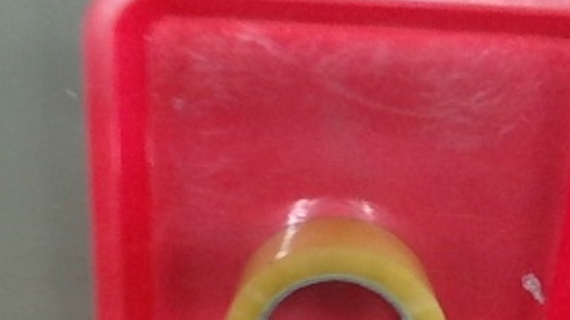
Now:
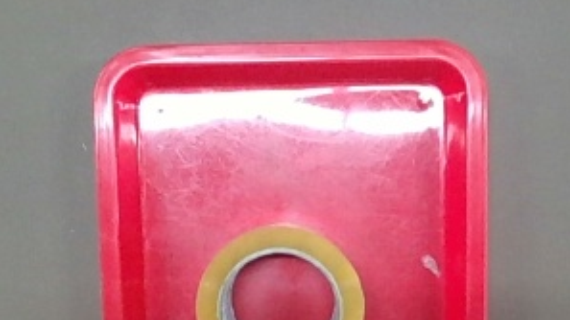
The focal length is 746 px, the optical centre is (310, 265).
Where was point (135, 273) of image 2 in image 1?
[141, 272]
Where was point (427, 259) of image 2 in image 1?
[529, 280]
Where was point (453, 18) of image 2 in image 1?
out of view
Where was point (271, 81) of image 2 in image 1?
[344, 20]
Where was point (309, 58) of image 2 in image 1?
out of view
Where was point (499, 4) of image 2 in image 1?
out of view
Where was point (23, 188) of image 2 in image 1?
out of view
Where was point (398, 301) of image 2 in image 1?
out of view
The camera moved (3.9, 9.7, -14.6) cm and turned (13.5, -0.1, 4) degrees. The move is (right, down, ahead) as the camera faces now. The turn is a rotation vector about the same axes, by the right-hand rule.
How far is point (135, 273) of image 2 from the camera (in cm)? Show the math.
Same point in image 1: (141, 272)
Lens distortion: small
Corrected for the turn = (141, 272) rotated by (-13.5, 0.1, -4) degrees = (144, 464)
Disparity in y = 464 - 273 = 191 px
Pixels from centre = 464 - 265 = 199 px
Depth = (focal length * move down - pixels from centre * move ahead) / disparity = (746 * 9.7 - 199 * (-14.6)) / 191 = (7236.2 - (-2905.4)) / 191 = 10141.6 / 191 = 53.1 cm
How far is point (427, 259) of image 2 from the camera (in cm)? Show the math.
Same point in image 1: (529, 280)
Lens distortion: small
Corrected for the turn = (529, 280) rotated by (-13.5, 0.1, -4) degrees = (544, 444)
Disparity in y = 444 - 259 = 185 px
Pixels from centre = 444 - 265 = 179 px
Depth = (focal length * move down - pixels from centre * move ahead) / disparity = (746 * 9.7 - 179 * (-14.6)) / 185 = (7236.2 - (-2613.4)) / 185 = 9849.6 / 185 = 53.2 cm
